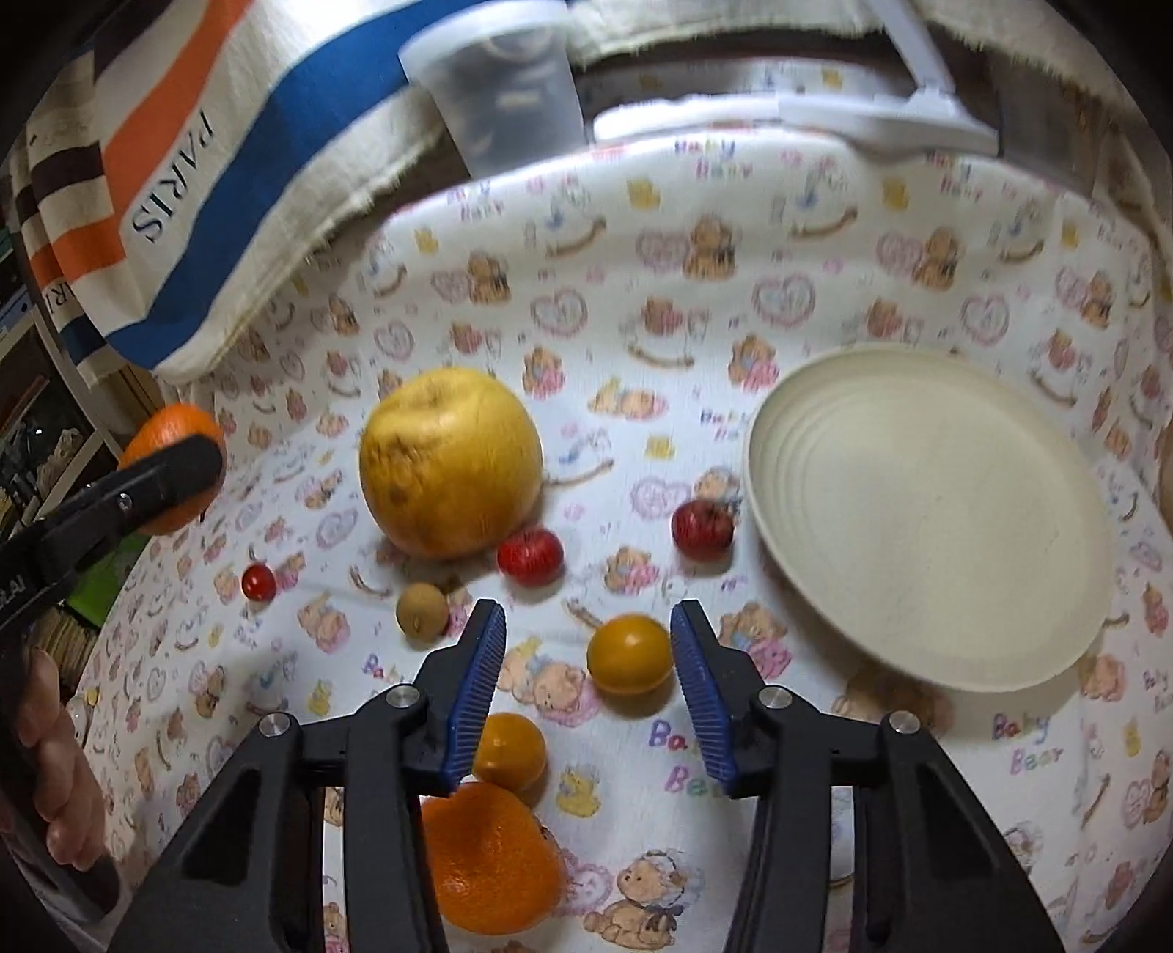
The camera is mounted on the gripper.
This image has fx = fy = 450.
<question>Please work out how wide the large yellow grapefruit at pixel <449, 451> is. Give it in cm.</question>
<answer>8.2 centimetres</answer>
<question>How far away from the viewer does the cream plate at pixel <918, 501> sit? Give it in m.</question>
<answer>0.162 metres</answer>
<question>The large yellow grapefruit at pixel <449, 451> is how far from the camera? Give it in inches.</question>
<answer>6.6 inches</answer>
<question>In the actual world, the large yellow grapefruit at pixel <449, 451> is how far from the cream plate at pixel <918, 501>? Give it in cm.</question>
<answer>20.3 centimetres</answer>
